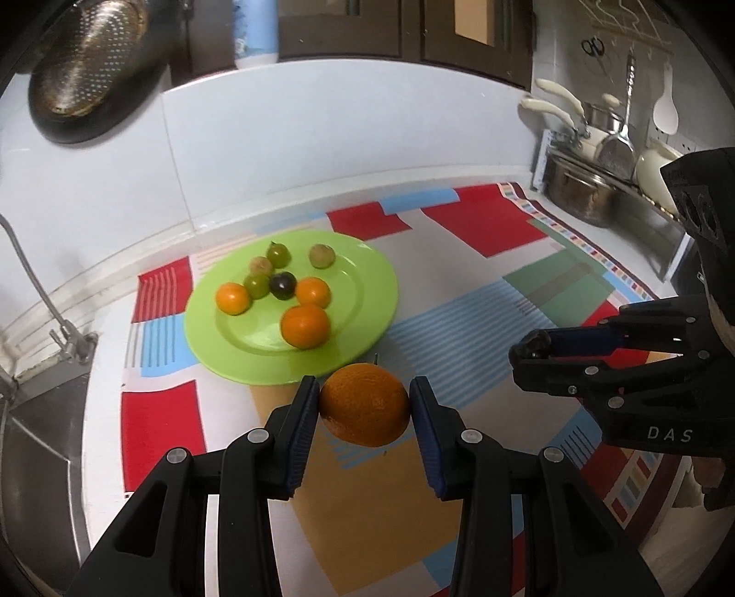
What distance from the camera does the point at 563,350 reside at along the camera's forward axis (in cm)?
14.1

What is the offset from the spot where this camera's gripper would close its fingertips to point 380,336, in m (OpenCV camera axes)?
(0.013, -0.015, 0.096)

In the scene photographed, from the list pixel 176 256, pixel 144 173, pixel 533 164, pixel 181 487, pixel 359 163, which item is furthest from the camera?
pixel 533 164

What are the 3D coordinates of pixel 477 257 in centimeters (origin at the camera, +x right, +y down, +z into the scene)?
(14.5, -6.9, 33.6)

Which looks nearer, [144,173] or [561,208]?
[144,173]

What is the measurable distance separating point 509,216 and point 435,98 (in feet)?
0.78

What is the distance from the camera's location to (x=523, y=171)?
0.53 m

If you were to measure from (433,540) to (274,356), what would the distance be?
0.18 meters

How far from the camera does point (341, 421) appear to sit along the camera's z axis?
103 mm

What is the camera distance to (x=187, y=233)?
0.32 metres

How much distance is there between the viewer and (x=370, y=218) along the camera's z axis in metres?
0.39

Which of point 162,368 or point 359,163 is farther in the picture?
point 359,163

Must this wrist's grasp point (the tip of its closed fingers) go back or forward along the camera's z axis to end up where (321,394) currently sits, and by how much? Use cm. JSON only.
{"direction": "back", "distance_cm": 2.0}

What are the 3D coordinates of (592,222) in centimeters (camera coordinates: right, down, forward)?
(50.0, -19.5, 44.5)

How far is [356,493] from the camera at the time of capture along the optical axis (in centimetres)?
15.4

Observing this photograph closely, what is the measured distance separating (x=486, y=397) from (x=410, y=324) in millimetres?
96

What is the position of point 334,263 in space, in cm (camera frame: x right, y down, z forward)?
(-3.4, -5.4, 31.5)

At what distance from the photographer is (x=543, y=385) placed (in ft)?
0.40

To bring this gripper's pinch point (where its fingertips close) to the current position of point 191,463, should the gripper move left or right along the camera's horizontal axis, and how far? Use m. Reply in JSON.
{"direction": "left", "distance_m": 0.051}

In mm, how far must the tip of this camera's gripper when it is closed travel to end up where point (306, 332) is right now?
94

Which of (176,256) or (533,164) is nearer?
(176,256)

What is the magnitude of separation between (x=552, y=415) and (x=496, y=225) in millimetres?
318

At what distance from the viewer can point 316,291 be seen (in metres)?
0.25

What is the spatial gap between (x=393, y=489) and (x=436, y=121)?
0.49 meters

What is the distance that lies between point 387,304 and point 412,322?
0.03m

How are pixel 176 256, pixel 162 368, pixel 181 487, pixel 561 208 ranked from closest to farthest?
pixel 181 487
pixel 162 368
pixel 176 256
pixel 561 208

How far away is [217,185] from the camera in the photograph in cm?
30.6
